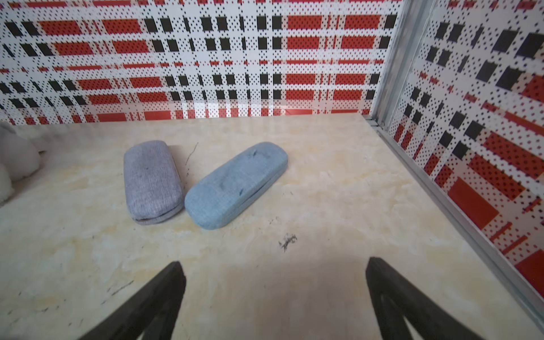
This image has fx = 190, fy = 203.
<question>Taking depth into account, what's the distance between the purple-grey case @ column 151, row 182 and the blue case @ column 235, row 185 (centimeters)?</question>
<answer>10.6 centimeters.</answer>
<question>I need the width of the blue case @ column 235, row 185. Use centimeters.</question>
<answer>6.4 centimeters.</answer>
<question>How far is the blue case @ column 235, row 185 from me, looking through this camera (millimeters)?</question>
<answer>243 millimeters.</answer>
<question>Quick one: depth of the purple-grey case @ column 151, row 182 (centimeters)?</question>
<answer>24.0 centimeters.</answer>
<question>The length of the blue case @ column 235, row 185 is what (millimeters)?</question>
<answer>162 millimeters.</answer>
